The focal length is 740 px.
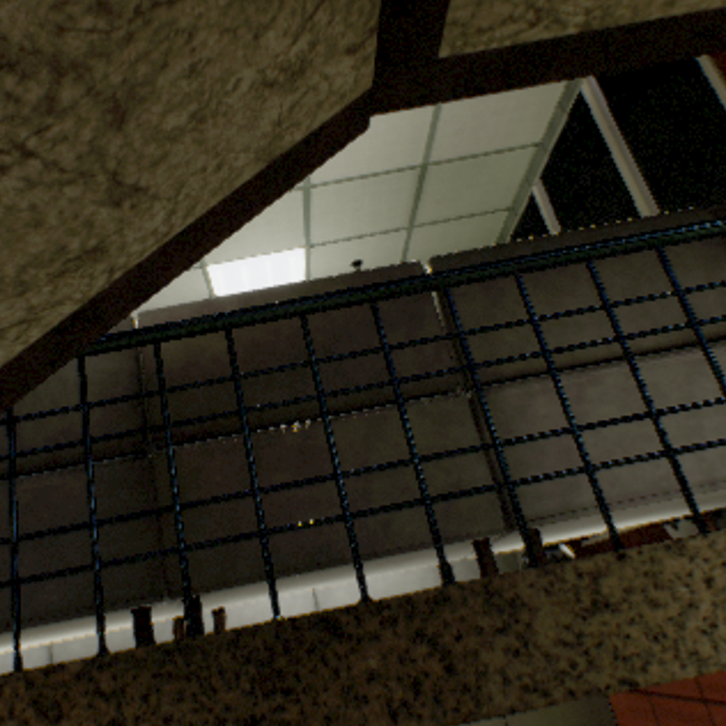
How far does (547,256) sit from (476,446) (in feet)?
2.35

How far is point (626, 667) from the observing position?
6.32ft

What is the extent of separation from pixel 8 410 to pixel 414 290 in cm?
141

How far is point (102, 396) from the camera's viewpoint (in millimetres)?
2437

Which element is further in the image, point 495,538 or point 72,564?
point 495,538

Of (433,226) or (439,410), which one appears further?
(433,226)

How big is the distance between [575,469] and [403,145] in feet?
13.0

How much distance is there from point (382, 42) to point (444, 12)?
0.20 metres

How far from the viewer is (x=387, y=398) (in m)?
2.51

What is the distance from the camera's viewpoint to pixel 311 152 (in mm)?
2366

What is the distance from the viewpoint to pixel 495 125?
5805 mm

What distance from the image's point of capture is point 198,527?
2298 mm

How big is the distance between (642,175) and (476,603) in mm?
4135

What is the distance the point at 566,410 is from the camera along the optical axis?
2.42m

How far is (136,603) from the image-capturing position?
2219mm

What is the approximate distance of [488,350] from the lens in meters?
2.58

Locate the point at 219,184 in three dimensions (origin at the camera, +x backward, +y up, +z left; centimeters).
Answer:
(-209, 53, 43)

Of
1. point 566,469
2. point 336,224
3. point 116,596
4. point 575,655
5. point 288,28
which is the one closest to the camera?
point 288,28

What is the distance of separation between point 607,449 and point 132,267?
1.58 meters

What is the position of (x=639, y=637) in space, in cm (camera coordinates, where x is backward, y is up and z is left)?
(-195, -65, -65)

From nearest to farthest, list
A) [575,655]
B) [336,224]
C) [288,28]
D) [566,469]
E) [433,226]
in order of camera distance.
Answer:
[288,28], [575,655], [566,469], [336,224], [433,226]

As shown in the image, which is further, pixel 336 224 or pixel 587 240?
pixel 336 224

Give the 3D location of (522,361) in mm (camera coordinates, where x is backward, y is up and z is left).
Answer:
(-2576, 18, -520)
